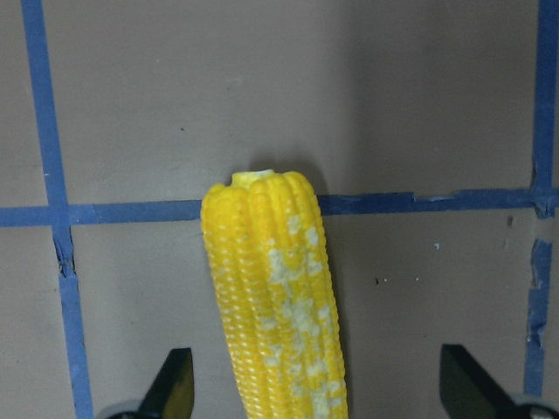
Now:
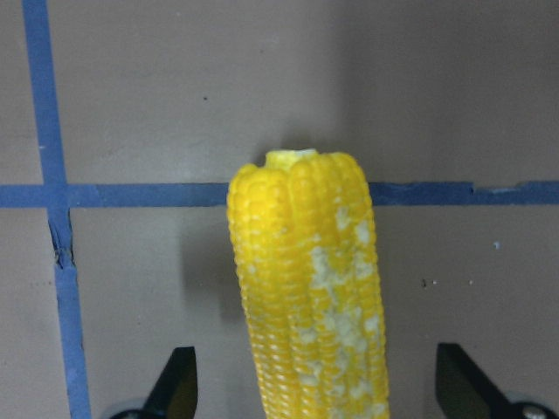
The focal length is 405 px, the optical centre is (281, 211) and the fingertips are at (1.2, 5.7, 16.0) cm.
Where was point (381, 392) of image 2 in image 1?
[335, 371]
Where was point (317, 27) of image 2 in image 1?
[274, 67]
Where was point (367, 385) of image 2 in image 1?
[322, 365]
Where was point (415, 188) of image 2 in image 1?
[364, 199]
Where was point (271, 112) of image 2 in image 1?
[238, 139]
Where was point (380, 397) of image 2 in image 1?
[335, 376]
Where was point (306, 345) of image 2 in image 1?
[268, 332]
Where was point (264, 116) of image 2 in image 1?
[232, 143]
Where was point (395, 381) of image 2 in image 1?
[359, 366]
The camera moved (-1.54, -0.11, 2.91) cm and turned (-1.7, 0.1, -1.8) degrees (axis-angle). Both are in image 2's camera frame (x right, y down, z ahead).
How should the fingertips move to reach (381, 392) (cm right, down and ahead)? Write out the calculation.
In image 1: (335, 371)
Lens distortion: small
With the camera's turn undone = (335, 371) rotated by (1.7, -0.1, 1.8) degrees = (329, 359)
Disparity in x = 329 − 381 = -52 px
Pixels from centre = 329 − 281 = 48 px
Depth = (focal length × move right − pixels from centre × move ahead) / disparity = (405 × (-1.54) − 48 × 2.91) / (-52) = (-623.7 − 139.68) / (-52) = -763.38 / (-52) = 14.7 cm
Right of the camera = (x − centre x) × depth / focal length = (381 − 281) × 14.7 / 405 = 3.6 cm
Down from the camera = (y − centre y) × depth / focal length = (392 − 211) × 14.7 / 405 = 6.6 cm
Offset = (right, down, depth) − fingertips = (3.6, 6.6, 14.7) − (1.2, 5.7, 16.0) = (2.4, 0.9, -1.3) cm
Between the fingers? maybe
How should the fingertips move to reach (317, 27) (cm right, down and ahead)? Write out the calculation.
In image 1: (274, 67)
Lens distortion: small
With the camera's turn undone = (274, 67) rotated by (1.7, -0.1, 1.8) degrees = (278, 53)
Disparity in x = 278 − 317 = -39 px
Pixels from centre = 278 − 281 = -3 px
Depth = (focal length × move right − pixels from centre × move ahead) / disparity = (405 × (-1.54) − (-3) × 2.91) / (-39) = (-623.7 − (-8.73)) / (-39) = -614.97 / (-39) = 15.8 cm
Right of the camera = (x − centre x) × depth / focal length = (317 − 281) × 15.8 / 405 = 1.4 cm
Down from the camera = (y − centre y) × depth / focal length = (27 − 211) × 15.8 / 405 = -7.2 cm
Offset = (right, down, depth) − fingertips = (1.4, -7.2, 15.8) − (1.2, 5.7, 16.0) = (0.2, -12.9, -0.2) cm
Between the fingers? no
